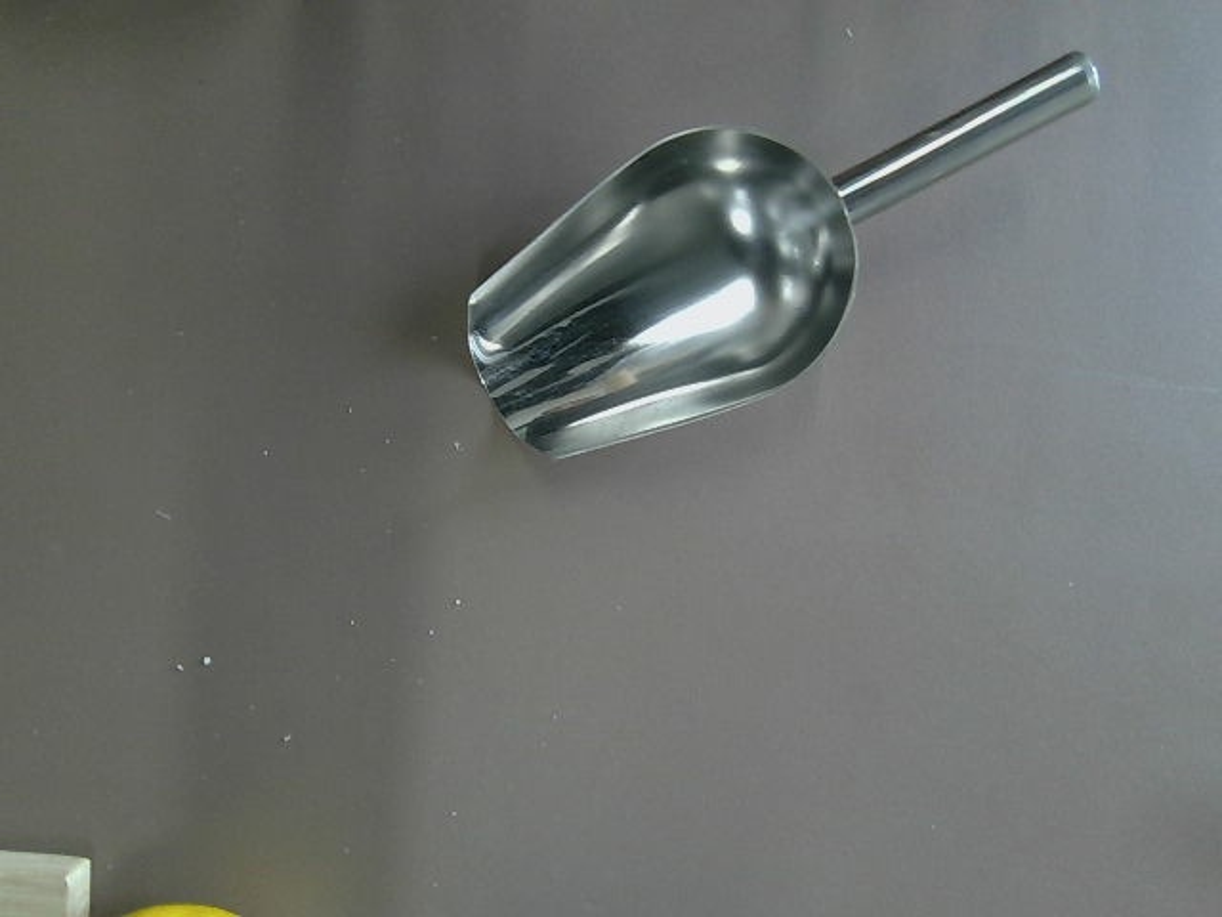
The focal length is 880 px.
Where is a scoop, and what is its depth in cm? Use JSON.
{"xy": [671, 289], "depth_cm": 32.7}
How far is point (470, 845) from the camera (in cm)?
36.0
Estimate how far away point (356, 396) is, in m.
0.35
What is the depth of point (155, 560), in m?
0.35
